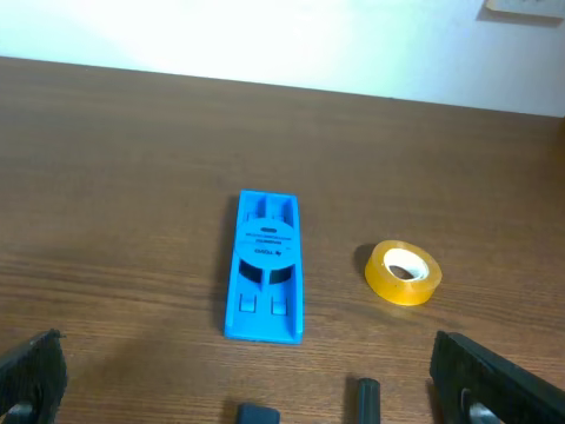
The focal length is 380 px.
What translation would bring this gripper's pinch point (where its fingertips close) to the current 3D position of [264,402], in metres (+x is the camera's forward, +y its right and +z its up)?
(0.135, -0.003, -0.080)

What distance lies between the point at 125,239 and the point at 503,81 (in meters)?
0.623

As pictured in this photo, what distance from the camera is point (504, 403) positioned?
0.073 m

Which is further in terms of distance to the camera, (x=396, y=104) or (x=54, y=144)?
(x=396, y=104)

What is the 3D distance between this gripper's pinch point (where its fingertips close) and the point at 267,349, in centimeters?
17.2

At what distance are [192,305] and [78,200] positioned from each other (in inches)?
6.17

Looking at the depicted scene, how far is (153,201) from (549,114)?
0.677 metres

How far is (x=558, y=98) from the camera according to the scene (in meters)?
0.660

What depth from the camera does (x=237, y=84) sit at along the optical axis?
58.6 cm

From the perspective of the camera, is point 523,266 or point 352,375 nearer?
point 352,375

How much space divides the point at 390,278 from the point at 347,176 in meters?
0.163

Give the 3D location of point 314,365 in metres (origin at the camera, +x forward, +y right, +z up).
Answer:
(0.254, 0.021, -0.101)

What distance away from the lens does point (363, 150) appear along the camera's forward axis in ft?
1.599

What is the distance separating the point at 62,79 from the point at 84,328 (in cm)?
41.7

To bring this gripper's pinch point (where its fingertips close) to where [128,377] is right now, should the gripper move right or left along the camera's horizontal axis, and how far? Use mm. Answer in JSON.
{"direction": "left", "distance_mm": 86}

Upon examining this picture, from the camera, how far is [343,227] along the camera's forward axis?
366mm

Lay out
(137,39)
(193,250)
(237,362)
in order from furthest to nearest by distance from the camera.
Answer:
1. (137,39)
2. (193,250)
3. (237,362)

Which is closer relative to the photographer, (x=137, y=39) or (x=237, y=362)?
(x=237, y=362)

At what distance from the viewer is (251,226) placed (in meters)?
0.306

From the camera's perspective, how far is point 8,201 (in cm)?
31.7

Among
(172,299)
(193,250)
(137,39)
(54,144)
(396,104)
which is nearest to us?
(172,299)

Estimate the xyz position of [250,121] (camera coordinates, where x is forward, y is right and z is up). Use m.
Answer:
(0.497, -0.043, 0.118)

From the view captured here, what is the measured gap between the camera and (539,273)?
36.2 centimetres

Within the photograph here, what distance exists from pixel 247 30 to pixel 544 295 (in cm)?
47.8

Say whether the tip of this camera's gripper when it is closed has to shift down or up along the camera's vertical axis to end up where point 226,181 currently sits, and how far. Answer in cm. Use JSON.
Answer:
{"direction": "up", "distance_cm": 6.5}

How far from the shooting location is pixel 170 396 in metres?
0.221

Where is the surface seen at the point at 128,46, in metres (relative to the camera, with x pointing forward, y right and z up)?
(0.547, -0.228, 0.246)
